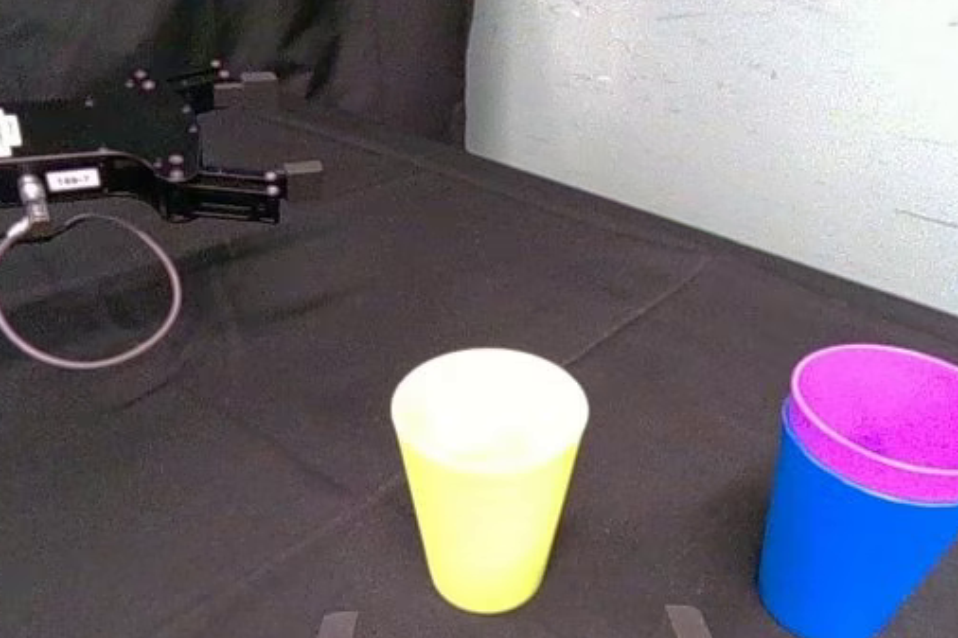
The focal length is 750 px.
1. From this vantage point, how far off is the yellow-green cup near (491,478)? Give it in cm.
about 21.9 cm
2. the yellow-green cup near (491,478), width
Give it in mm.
about 56 mm
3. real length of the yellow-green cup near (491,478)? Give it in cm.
about 9.4 cm
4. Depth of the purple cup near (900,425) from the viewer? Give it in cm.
about 25.8 cm
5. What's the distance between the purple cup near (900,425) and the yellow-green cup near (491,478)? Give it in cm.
about 15.0 cm
